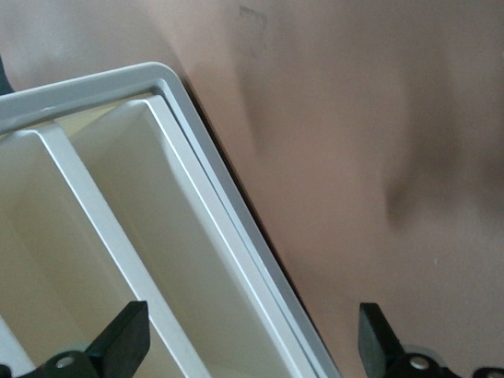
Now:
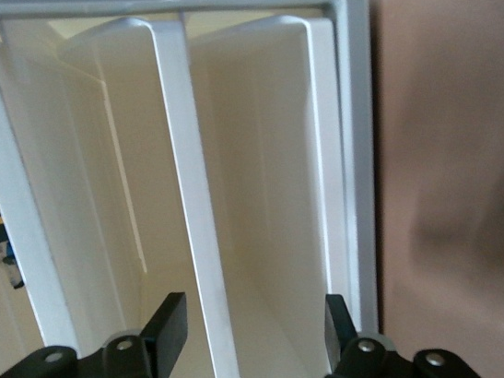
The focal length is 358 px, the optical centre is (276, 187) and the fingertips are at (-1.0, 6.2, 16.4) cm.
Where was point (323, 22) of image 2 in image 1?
[156, 97]
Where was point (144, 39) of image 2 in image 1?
[34, 142]
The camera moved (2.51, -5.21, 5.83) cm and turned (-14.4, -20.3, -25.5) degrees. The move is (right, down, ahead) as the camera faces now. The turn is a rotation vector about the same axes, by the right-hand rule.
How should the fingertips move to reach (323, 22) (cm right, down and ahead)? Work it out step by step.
Same point in image 1: (156, 97)
Lens distortion: small
Corrected for the turn = (156, 97) rotated by (14.4, 20.3, 25.5) degrees = (353, -20)
Shift in y = -20 - 22 = -42 px
Pixels from centre = -20 - 187 = -207 px
Depth = (focal length * move down - pixels from centre * move ahead) / shift = (358 * (-5.21) - (-207) * 5.83) / (-42) = (-1865.18 - (-1206.81)) / (-42) = -658.37 / (-42) = 15.7 cm
Right of the camera = (x - centre x) * depth / focal length = (323 - 276) * 15.7 / 358 = 2.1 cm
Down from the camera = (y - centre y) * depth / focal length = (22 - 187) * 15.7 / 358 = -7.2 cm
From the fingertips = (right, down, depth) - fingertips = (2.1, -7.2, 15.7) - (-1.0, 6.2, 16.4) = (3.1, -13.4, -0.7) cm
Between the fingers? no
